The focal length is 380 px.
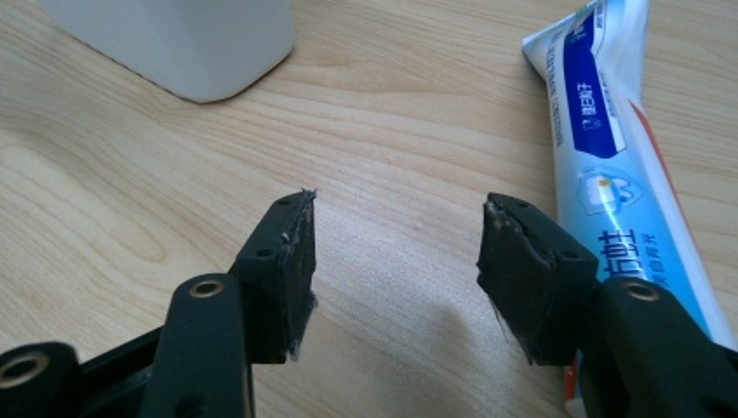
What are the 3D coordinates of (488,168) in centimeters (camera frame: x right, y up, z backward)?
(4.9, 1.7, -15.4)

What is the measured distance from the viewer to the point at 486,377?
4.35 inches

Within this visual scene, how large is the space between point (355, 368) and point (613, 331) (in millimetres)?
73

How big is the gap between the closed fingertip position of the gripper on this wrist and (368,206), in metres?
0.03

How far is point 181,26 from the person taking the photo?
14.1 centimetres

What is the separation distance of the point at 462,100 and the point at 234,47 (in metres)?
0.10

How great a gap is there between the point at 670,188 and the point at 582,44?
2.41 inches

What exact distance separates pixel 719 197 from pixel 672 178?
0.055 feet

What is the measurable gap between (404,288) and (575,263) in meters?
0.07

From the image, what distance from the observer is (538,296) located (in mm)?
73

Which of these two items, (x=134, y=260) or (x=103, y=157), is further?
(x=103, y=157)

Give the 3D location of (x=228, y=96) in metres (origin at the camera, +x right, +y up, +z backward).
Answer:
(-0.065, 0.052, -0.177)

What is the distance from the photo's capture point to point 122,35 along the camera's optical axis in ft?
0.53

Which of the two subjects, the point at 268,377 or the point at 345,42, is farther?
the point at 345,42

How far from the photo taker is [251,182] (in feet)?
0.50

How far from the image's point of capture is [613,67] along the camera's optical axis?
142 millimetres

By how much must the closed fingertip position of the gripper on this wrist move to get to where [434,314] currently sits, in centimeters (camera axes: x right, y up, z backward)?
(1.2, -2.7, -0.9)

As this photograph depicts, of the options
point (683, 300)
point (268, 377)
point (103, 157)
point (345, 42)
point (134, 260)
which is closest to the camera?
point (683, 300)

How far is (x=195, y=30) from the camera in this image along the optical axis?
0.14 metres

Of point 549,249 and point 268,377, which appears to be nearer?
point 549,249

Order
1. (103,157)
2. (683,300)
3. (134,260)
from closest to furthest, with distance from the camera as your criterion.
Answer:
(683,300) → (134,260) → (103,157)

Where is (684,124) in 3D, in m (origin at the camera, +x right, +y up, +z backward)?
(0.141, 0.037, -0.167)

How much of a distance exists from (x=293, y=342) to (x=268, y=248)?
0.066ft

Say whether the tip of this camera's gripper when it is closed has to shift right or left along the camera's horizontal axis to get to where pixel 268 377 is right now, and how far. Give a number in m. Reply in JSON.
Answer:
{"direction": "left", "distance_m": 0.038}

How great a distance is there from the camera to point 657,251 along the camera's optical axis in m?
0.09

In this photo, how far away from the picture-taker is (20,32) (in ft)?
0.71

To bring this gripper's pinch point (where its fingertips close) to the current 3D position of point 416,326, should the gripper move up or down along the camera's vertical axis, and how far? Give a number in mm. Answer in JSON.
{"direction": "down", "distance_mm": 30}
